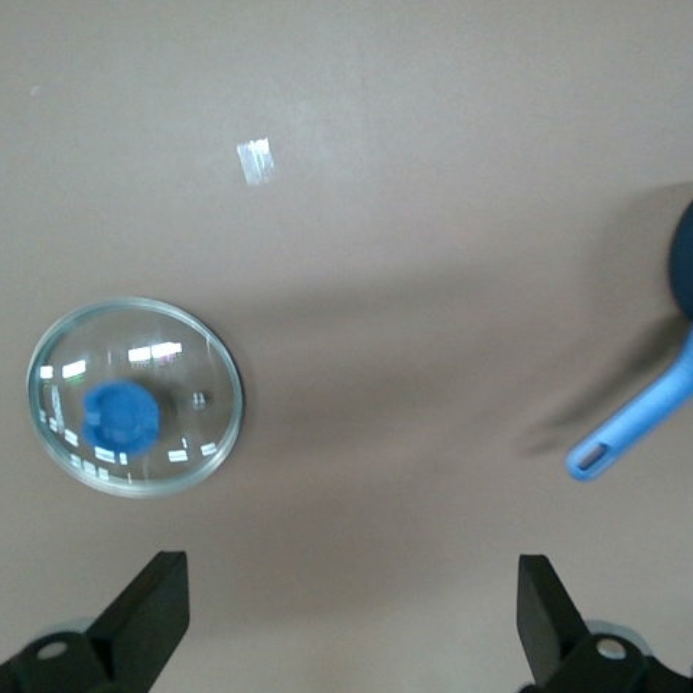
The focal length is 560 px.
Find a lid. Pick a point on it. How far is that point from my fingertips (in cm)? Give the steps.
Where the fingertips would meet: pixel (356, 564), depth ≈ 16.4 cm
Lid: pixel (137, 397), depth ≈ 42.3 cm
Ahead = object depth − fingertip depth = 42.3 − 16.4 = 25.9 cm
Right of the fingertips ≈ -18.2 cm
Down from the fingertips ≈ -2.8 cm
Straight-line distance = √(ahead² + right² + down²) = √(25.9² + (-18.2)² + (-2.8)²) = 31.8 cm
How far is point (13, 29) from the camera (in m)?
0.387
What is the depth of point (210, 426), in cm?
47.8
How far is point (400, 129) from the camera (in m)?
0.437
